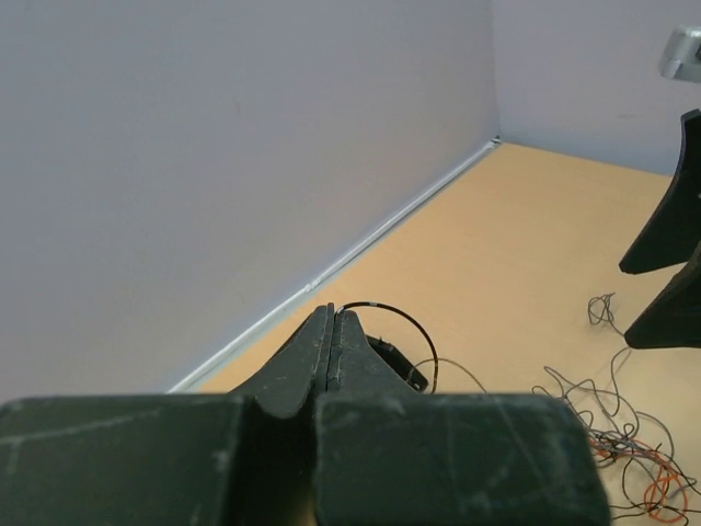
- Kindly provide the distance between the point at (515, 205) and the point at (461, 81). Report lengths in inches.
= 10.3
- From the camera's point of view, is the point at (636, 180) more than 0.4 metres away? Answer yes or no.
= Yes
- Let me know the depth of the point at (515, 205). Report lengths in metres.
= 0.762
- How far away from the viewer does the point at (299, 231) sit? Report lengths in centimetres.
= 71.0
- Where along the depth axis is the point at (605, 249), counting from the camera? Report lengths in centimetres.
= 63.2
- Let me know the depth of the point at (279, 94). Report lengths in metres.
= 0.591
